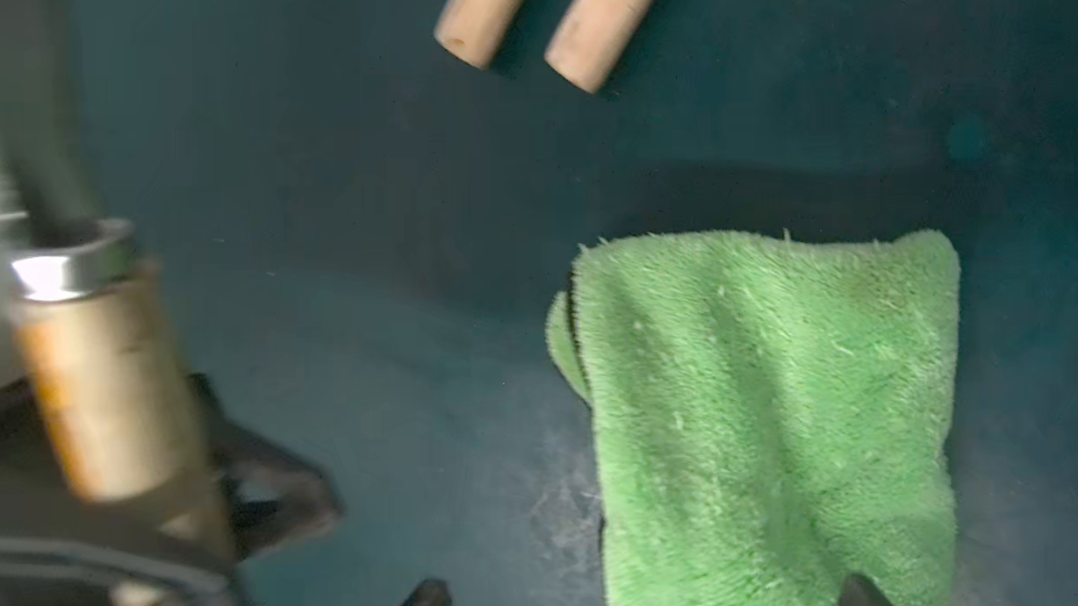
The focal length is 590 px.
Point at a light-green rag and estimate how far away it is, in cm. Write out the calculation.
Pixel: (757, 359)
Opposite edges: (602, 493), (952, 493)
Size in pixels = 952 - 602 = 350 px
True size: about 10.2 cm
Depth = focal length * true size / size in pixels = 590 * 10.2 / 350 = 17.2 cm
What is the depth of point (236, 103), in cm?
35.8
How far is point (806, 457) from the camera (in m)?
0.172
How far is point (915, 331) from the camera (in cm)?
16.8
